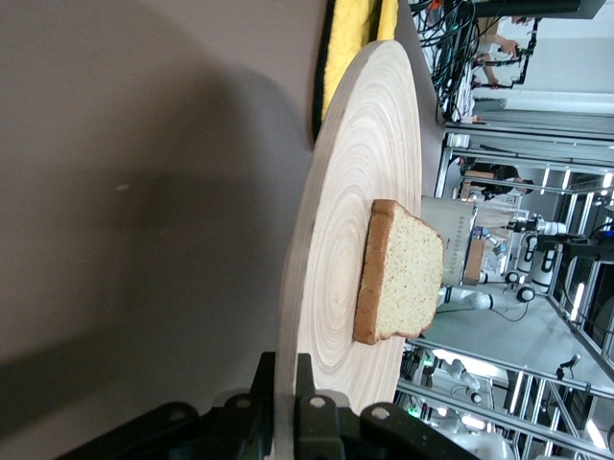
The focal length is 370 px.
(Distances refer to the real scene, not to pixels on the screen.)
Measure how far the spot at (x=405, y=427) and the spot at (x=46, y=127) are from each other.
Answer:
The straight-line distance between the spot at (x=405, y=427) and the spot at (x=46, y=127) is 17.2 cm.
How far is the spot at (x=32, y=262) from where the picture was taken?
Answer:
The estimated depth of the spot at (x=32, y=262) from the camera is 15.3 cm.
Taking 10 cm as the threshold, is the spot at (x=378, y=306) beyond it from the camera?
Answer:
yes
